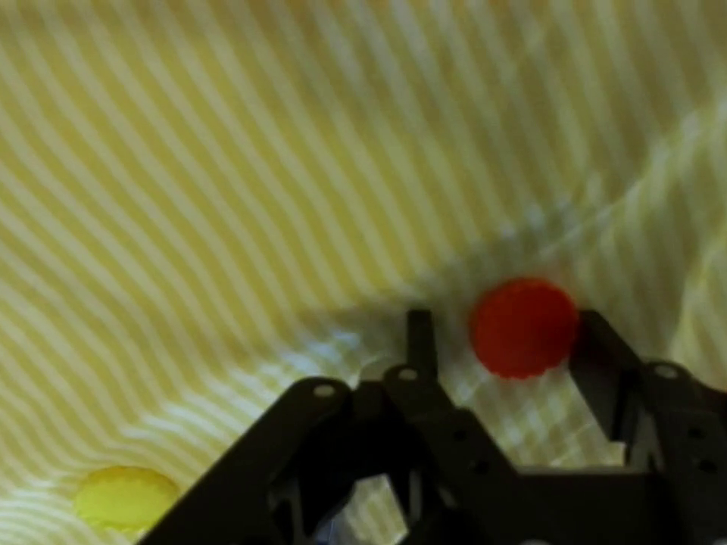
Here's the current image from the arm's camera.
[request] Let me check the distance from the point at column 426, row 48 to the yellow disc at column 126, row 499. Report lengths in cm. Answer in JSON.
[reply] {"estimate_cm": 17.3}
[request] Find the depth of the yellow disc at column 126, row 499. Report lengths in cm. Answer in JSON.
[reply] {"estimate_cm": 19.4}
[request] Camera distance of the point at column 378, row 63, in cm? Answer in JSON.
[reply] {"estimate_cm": 12.9}
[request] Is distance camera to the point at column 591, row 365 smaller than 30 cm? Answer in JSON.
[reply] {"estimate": true}
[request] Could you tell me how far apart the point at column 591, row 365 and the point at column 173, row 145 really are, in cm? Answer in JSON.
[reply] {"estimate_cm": 12.4}
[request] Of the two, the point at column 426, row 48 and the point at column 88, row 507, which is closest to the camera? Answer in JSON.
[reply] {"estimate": "point at column 426, row 48"}
